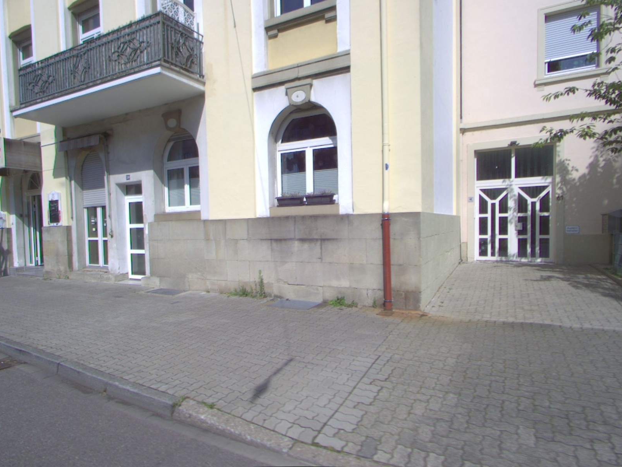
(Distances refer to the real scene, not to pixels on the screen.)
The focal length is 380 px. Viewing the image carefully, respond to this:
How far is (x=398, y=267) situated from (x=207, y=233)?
4.12 meters

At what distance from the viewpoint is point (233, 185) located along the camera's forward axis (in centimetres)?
790

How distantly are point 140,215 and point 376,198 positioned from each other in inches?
275

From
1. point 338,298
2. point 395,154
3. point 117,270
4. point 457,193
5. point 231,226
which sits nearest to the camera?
point 395,154

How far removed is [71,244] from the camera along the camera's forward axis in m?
10.6

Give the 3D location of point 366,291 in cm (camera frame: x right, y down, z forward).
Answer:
(94, 95, 654)

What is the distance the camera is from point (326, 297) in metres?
6.91

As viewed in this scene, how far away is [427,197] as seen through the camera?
21.2ft

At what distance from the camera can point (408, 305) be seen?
6.23 m

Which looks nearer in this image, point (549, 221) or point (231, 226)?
point (231, 226)

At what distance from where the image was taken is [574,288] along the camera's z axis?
7.31 metres

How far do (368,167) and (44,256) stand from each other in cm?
1164

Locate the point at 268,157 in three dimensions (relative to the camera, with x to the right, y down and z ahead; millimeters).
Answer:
(-847, -1444, 7573)

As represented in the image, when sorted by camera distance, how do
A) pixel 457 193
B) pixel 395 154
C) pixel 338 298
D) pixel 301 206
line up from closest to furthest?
pixel 395 154 < pixel 338 298 < pixel 301 206 < pixel 457 193

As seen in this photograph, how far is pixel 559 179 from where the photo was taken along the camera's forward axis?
10427 millimetres

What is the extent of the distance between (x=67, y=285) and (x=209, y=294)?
4187mm

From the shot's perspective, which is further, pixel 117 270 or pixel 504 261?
pixel 504 261

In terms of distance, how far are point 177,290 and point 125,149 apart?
387cm

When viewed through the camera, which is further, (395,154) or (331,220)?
(331,220)

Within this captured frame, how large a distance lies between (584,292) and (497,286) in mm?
1385

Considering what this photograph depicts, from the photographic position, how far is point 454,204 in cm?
1052

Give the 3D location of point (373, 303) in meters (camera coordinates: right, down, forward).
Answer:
(1.06, 1.15, 6.48)

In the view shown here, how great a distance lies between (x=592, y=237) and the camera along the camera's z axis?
10112mm
